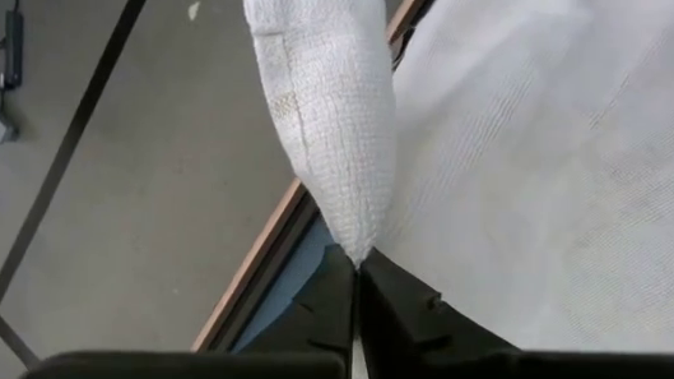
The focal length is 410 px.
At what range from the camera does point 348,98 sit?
11.3 centimetres

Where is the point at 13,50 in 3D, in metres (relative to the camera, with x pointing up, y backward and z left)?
(0.529, -1.512, 1.232)

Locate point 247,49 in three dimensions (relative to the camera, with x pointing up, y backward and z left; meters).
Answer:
(0.425, -1.251, 0.272)

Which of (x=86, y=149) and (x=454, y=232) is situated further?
(x=86, y=149)

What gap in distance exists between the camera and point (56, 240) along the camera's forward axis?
58.06 inches

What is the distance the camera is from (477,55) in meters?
0.268

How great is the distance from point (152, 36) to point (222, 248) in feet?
2.446

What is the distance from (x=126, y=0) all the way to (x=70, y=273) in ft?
3.255

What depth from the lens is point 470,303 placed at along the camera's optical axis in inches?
10.73

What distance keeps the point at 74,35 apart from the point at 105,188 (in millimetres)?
574

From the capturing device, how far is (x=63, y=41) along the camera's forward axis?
147.2 centimetres

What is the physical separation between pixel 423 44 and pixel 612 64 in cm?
11.2

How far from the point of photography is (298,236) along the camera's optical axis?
0.296 m

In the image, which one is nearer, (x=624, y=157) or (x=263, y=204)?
(x=624, y=157)

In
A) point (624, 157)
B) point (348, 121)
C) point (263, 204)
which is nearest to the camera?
point (348, 121)

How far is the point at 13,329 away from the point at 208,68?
1.301 metres

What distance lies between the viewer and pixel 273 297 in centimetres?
31.0

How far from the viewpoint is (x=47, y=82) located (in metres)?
1.491

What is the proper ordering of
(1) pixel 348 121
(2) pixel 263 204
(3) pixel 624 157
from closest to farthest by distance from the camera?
(1) pixel 348 121, (3) pixel 624 157, (2) pixel 263 204

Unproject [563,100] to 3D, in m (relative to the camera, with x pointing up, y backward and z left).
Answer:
(0.055, -0.262, -0.140)

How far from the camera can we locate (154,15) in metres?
1.357

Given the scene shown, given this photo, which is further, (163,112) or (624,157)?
(163,112)

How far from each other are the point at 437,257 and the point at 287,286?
11.3 centimetres
